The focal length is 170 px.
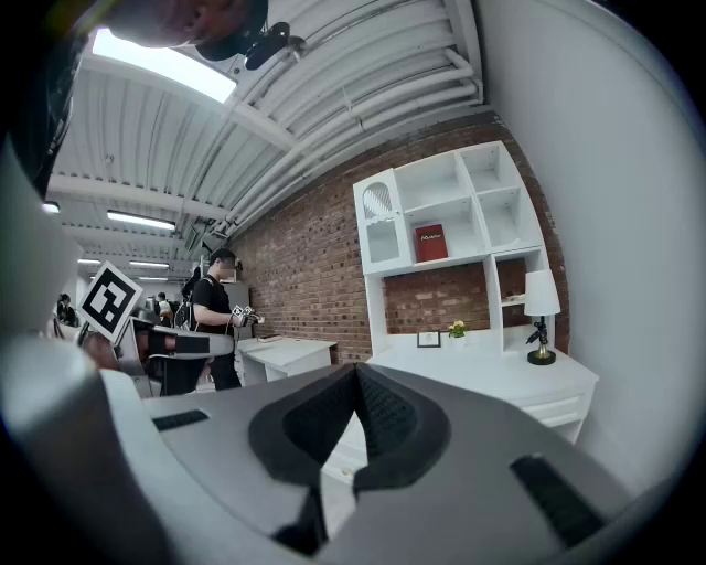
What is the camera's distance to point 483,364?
1.980 feet

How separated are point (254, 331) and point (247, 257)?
4.038 feet

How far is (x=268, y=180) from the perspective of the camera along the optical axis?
1.564m

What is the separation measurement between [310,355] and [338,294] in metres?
0.584

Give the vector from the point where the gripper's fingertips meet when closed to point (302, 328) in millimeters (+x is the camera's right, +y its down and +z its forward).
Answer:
(-582, 449, 1624)

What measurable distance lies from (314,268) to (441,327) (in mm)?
1266

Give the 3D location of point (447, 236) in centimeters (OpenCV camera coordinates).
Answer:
(59.3, -30.0, 99.6)

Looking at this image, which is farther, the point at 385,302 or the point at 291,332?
the point at 291,332

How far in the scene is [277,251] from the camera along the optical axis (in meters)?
2.027

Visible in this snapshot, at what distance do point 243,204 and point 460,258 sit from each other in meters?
2.530

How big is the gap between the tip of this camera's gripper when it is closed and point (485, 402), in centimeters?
8.3

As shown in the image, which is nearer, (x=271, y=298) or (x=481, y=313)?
(x=481, y=313)

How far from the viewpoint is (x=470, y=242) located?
92.0 cm

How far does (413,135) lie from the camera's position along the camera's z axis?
46.37 inches

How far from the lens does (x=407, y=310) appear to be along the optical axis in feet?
3.895

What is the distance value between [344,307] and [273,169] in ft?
5.298

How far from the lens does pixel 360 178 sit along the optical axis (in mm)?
1436

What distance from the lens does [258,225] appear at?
7.766ft

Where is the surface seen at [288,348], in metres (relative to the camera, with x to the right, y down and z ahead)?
(-0.618, 0.595, 1.384)

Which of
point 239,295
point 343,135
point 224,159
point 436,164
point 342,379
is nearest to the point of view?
point 342,379

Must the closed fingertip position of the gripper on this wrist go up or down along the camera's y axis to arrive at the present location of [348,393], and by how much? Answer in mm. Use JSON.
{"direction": "down", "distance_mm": 19}

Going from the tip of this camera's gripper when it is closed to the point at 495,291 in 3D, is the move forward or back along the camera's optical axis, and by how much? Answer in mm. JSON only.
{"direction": "forward", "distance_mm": 578}

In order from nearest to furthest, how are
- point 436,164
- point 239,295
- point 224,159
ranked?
point 436,164 < point 224,159 < point 239,295

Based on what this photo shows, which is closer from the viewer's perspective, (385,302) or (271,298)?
(385,302)

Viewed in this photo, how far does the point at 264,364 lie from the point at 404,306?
1.594m

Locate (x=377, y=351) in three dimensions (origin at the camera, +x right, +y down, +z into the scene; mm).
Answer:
(132, 438, 1004)

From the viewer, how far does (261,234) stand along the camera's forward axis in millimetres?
2280
